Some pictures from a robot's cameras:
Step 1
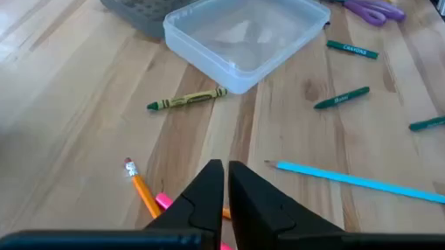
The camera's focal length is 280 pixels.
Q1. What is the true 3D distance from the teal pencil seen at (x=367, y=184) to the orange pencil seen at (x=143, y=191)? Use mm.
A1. 204 millimeters

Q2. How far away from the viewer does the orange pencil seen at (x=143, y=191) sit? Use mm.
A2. 227 millimeters

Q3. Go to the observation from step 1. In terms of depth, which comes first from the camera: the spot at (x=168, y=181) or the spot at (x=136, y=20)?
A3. The spot at (x=168, y=181)

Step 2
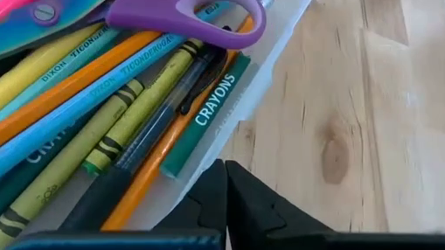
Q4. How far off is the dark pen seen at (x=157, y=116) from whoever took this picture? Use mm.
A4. 120 millimeters

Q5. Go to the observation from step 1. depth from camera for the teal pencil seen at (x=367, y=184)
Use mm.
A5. 271 millimeters

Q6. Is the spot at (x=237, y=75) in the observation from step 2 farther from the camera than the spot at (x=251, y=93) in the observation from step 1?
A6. No

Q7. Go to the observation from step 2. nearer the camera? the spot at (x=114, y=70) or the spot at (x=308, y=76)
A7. The spot at (x=114, y=70)

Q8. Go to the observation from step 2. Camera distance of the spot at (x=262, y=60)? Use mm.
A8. 163 millimeters

